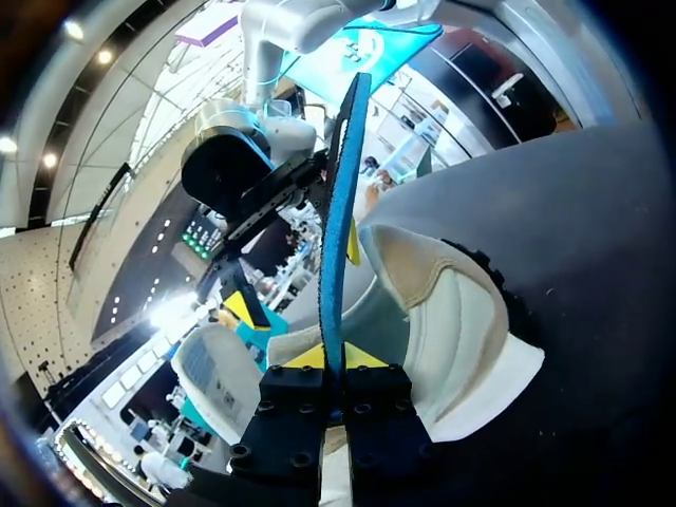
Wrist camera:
Checking: how far is pixel 167,243 from my camera right now? Around 17.2 ft.
how far between pixel 250,311 and pixel 407,78 Around 10.8 ft.
How far into the scene is pixel 412,115, counting from the camera? Around 9.6 ft.
Distance from camera: which is greater, pixel 511,241 or pixel 407,78? Pixel 407,78.
What's the z-distance of pixel 261,201 from the camera? Around 0.6 ft.
